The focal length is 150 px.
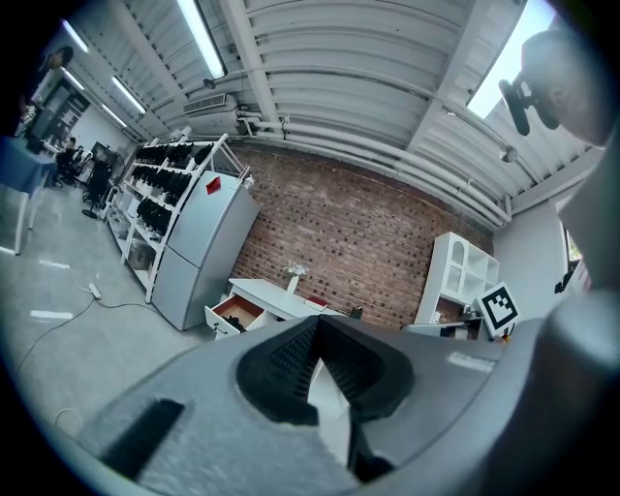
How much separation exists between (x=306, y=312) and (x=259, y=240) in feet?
3.370

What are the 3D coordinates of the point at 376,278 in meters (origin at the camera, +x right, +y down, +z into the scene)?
(0.661, 0.367, 1.495)

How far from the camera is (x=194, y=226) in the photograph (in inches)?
42.68

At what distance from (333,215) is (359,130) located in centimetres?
125.5

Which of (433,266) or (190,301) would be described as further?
(433,266)

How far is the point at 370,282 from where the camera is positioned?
58.71 inches

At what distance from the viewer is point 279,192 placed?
1.787 m

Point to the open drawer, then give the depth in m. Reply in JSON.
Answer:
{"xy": [233, 313], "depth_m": 0.993}

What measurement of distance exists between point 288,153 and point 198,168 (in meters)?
1.239

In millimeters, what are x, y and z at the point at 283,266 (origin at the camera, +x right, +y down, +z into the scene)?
(-354, 246, 1585)

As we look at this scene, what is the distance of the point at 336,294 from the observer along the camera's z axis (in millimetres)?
1488

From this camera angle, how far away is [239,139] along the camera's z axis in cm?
204.6

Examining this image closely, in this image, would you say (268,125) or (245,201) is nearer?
(245,201)

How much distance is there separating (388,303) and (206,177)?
2.292 m

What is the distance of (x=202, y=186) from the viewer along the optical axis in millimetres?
1156

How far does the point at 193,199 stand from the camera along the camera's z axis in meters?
1.138

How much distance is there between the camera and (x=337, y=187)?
1.751 meters

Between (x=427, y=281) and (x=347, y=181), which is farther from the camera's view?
(x=347, y=181)
